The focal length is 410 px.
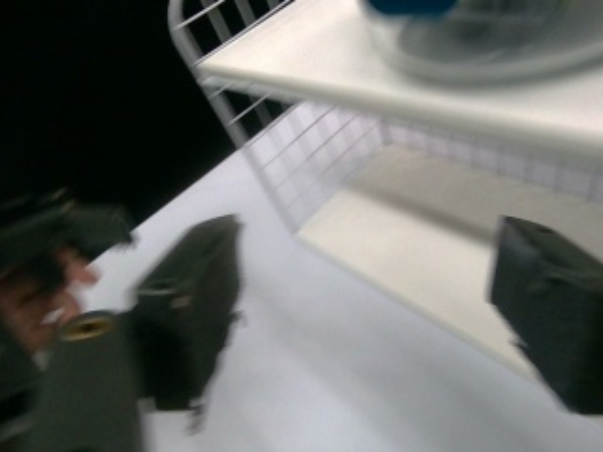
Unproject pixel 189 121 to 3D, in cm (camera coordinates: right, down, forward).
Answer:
(-17.5, -16.4, 65.3)

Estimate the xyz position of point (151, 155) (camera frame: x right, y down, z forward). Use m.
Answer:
(-0.235, -0.111, 0.659)

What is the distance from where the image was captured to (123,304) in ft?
1.508

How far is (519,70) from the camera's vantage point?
0.151 metres

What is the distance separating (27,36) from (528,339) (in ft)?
2.109

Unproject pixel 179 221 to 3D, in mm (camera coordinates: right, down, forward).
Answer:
(-154, -6, 532)

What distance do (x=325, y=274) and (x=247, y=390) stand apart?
0.121 metres

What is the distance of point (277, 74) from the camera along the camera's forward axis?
0.761ft

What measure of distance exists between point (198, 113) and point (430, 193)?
414 mm

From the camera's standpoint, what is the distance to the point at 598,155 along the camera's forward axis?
11.9 centimetres

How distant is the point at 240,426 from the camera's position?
1.024ft

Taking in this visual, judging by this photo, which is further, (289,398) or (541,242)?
(289,398)

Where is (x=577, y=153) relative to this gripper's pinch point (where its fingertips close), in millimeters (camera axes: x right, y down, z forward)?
(72, -29, 12)

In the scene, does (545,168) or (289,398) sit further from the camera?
(545,168)

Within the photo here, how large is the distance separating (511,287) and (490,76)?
4.05 inches

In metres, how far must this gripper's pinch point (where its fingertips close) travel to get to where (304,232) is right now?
0.303

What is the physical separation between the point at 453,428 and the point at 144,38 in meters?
0.583

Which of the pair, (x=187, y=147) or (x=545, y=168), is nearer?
(x=545, y=168)

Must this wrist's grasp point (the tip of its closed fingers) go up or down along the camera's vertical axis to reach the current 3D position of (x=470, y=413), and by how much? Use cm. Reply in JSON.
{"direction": "down", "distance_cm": 11.5}

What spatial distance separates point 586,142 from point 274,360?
0.282 metres

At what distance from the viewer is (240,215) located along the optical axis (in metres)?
0.494

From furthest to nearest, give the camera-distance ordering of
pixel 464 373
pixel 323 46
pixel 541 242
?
1. pixel 464 373
2. pixel 323 46
3. pixel 541 242

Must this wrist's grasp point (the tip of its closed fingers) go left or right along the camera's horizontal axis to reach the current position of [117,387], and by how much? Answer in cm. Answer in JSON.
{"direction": "left", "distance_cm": 4.0}

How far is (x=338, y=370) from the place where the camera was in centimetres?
31.3

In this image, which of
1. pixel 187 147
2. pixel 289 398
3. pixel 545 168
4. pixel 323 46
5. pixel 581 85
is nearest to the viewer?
pixel 581 85

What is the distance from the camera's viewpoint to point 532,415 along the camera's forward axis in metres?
0.244

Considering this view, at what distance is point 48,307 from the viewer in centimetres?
28.1
